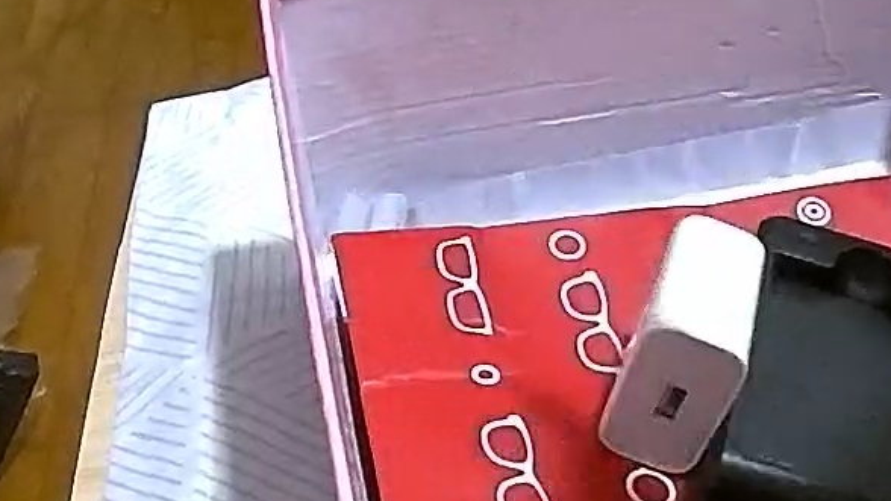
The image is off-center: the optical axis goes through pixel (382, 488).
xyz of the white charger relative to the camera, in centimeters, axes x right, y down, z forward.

(6.2, -1.0, 22.6)

